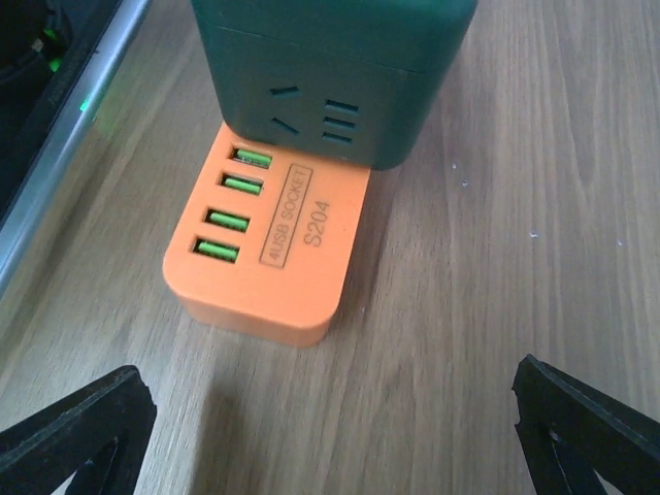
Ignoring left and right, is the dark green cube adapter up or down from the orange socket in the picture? up
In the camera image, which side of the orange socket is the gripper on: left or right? right
